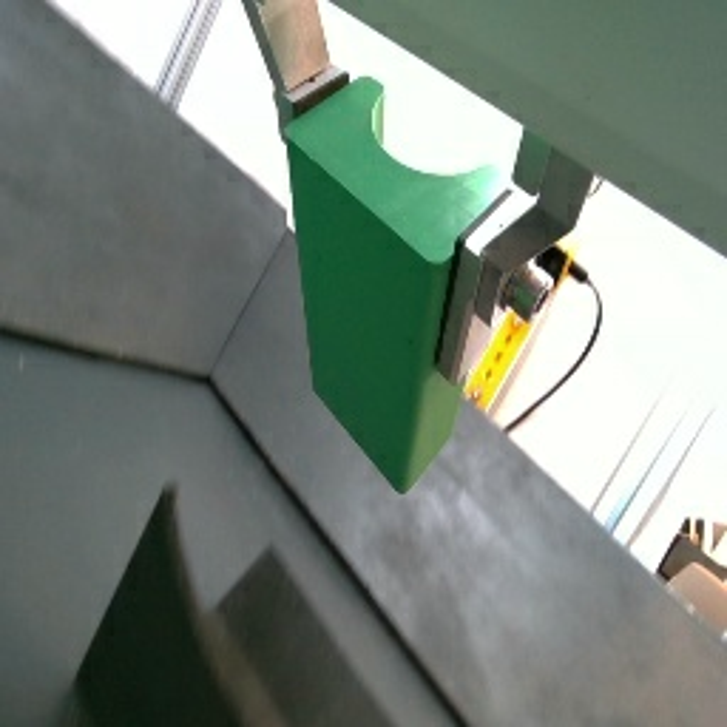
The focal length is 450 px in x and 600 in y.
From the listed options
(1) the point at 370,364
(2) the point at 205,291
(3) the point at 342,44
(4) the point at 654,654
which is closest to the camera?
(1) the point at 370,364

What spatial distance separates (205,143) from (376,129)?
1.352ft

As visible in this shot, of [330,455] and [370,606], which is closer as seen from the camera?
[370,606]

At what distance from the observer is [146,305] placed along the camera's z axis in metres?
0.404

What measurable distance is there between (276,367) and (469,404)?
0.689 ft

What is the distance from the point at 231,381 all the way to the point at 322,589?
20.0 centimetres

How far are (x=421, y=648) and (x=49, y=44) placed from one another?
1.505ft

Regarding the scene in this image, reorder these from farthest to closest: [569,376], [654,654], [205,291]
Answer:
1. [569,376]
2. [205,291]
3. [654,654]

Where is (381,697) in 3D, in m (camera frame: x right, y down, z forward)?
(0.018, 0.167, 0.297)

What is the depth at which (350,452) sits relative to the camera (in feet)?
1.416

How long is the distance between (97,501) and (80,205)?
19.9cm

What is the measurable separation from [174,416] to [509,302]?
1.123ft

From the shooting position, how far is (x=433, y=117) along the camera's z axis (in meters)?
0.643

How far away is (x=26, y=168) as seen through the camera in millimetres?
322

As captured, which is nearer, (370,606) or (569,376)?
(370,606)

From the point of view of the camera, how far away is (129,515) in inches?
10.44

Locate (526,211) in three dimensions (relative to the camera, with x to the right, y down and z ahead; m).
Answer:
(0.039, -0.026, 0.100)

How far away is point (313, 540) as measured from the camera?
38.9 cm

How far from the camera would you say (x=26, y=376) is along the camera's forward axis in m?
0.294

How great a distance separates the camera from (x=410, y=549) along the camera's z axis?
1.266 ft

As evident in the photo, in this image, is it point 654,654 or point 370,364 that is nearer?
point 370,364

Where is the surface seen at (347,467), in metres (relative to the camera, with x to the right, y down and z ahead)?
(-0.007, 0.071, 0.423)

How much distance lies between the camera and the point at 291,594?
25.2 centimetres
